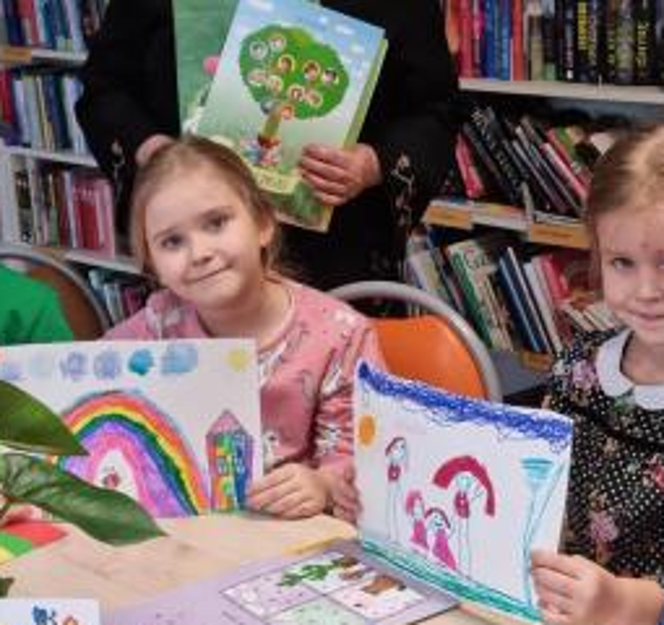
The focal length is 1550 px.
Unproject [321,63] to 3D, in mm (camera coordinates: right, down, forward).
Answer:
(-15, -356, 2220)

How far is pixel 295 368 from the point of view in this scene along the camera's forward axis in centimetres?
196

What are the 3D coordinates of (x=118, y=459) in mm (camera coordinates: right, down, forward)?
(-235, 162, 1708)

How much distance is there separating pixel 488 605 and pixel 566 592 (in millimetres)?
120

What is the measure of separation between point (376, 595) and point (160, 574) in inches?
9.1

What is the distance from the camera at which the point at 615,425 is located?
1.75m

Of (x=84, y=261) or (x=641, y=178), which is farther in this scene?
(x=84, y=261)

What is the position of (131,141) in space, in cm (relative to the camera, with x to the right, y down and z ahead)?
(-32, -27, 247)

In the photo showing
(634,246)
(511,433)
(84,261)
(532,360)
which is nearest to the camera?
(511,433)

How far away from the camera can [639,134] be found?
5.90 feet

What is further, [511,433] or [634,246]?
[634,246]

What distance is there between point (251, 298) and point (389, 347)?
0.77 ft

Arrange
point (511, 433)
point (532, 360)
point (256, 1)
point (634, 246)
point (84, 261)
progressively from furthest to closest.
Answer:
point (84, 261) → point (532, 360) → point (256, 1) → point (634, 246) → point (511, 433)

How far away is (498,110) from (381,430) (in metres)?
2.43

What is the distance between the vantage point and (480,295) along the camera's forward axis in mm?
3827

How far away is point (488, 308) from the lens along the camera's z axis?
3.83 metres

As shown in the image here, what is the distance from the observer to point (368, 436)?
5.09 feet

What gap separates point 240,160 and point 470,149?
5.61ft

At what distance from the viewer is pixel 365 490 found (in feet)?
5.14

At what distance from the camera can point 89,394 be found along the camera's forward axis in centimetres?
168

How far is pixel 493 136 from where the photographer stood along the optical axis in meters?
3.74

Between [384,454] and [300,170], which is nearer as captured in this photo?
[384,454]

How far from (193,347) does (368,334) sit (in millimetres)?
391
